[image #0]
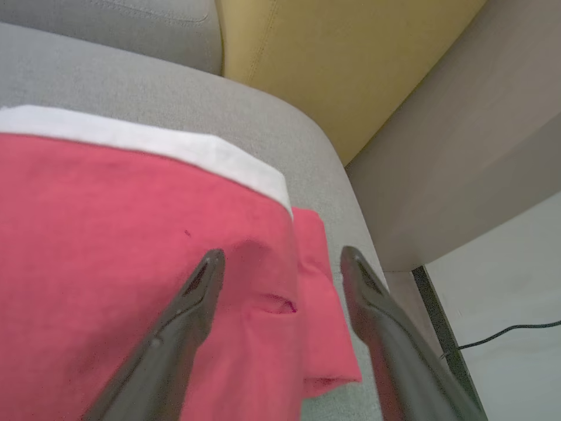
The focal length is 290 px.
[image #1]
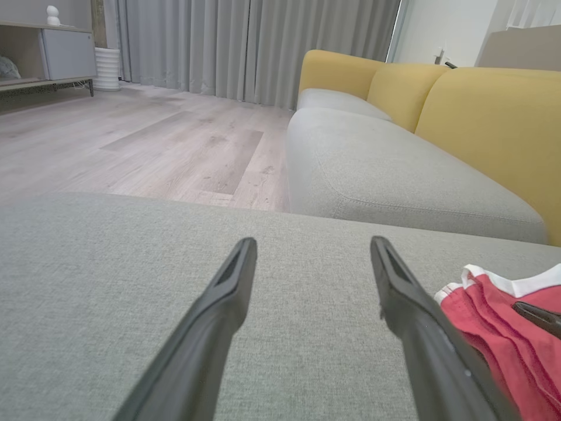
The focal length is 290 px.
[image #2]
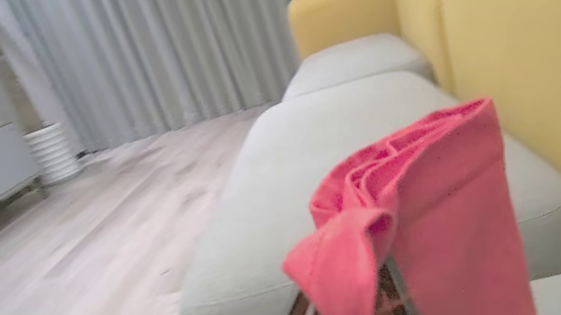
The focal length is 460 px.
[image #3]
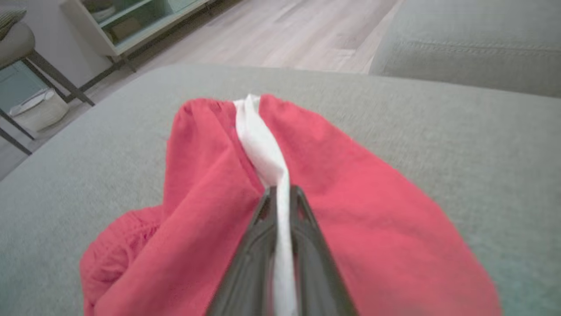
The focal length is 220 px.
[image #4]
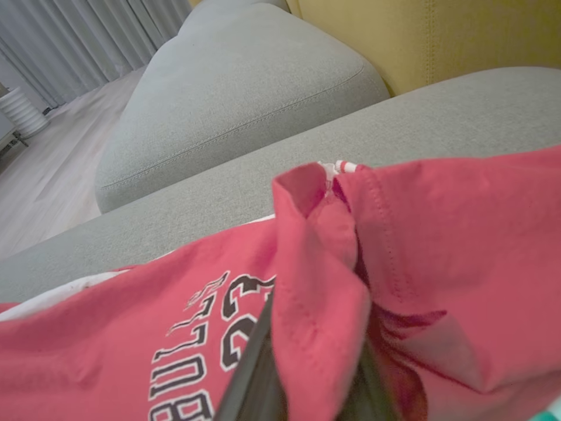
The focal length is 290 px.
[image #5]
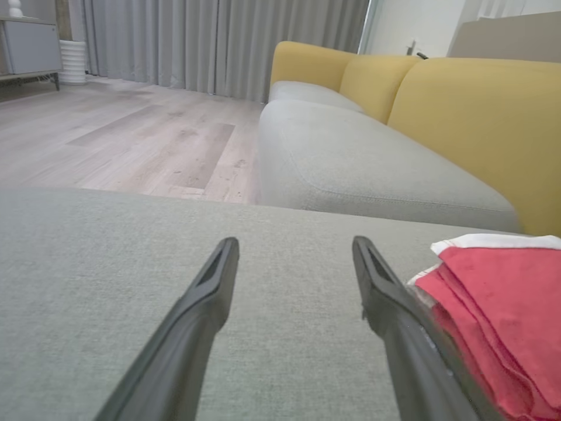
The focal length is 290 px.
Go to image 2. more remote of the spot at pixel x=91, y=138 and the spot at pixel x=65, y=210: the spot at pixel x=91, y=138
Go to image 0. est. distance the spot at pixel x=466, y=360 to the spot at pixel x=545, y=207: 393 millimeters
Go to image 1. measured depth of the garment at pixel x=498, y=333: 181 millimeters
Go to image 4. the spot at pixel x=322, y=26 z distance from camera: 894 millimeters
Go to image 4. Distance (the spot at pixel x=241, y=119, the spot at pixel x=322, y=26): 602 millimeters
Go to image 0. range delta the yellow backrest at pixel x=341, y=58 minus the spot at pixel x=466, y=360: -229 millimeters
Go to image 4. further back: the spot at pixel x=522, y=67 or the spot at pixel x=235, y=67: the spot at pixel x=235, y=67
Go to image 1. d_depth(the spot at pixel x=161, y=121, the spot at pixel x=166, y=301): 1924 millimeters
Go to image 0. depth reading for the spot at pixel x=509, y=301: 609 millimeters
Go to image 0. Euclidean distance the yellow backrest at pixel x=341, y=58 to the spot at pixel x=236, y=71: 165 millimeters
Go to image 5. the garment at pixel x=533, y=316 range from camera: 171 millimeters
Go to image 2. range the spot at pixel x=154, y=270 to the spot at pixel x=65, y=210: 1296 millimeters
